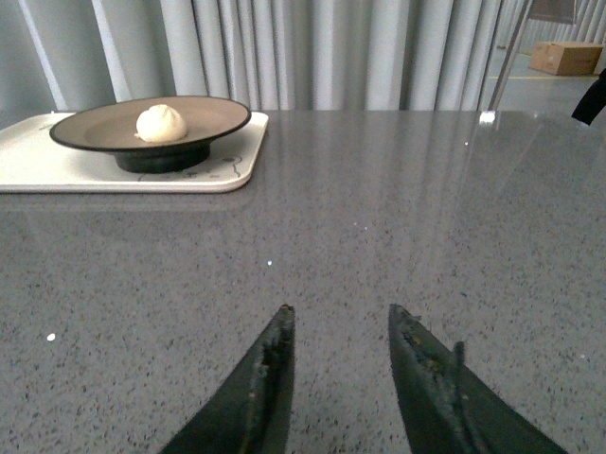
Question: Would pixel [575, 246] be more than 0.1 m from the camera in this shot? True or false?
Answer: true

